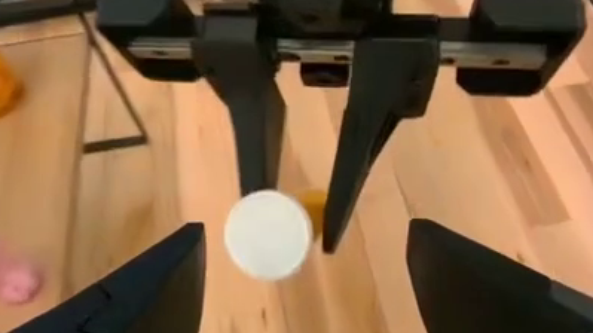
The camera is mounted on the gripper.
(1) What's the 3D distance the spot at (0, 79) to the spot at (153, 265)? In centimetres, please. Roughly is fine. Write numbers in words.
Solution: twenty-nine centimetres
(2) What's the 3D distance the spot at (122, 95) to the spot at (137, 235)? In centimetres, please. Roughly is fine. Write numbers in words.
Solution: sixteen centimetres
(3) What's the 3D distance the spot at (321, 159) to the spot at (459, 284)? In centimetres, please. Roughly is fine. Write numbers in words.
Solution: thirty-eight centimetres
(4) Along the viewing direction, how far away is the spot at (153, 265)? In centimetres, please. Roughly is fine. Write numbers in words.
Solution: eight centimetres
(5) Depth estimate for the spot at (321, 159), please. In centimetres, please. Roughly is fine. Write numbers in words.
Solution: forty-six centimetres
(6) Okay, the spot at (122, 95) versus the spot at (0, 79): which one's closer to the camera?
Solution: the spot at (0, 79)
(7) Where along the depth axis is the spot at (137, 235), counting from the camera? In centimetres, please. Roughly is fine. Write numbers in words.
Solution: forty-two centimetres
